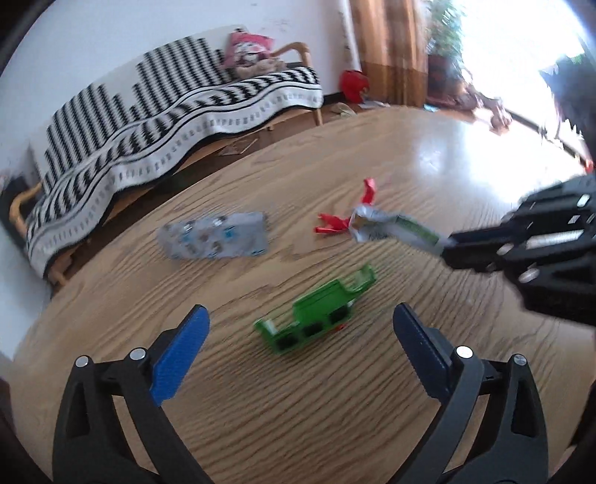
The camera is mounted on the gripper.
The camera sees the spot at pixel x=301, y=175 at a depth of 0.269 m.
Of the spot at pixel x=269, y=357 and the spot at pixel x=493, y=257, the one with the larger depth is the spot at pixel x=269, y=357.
The spot at pixel x=332, y=389 appears at a camera distance of 0.113 m.
From the viewpoint of this photo, the spot at pixel x=398, y=216 is 0.146 m away.
The spot at pixel x=172, y=373 appears at a camera distance of 0.066 m.
As the crow flies, the spot at pixel x=398, y=216 to the spot at pixel x=269, y=357 is 0.127 m.
The distance from the camera to the spot at pixel x=121, y=119 comes out to 0.848 m.
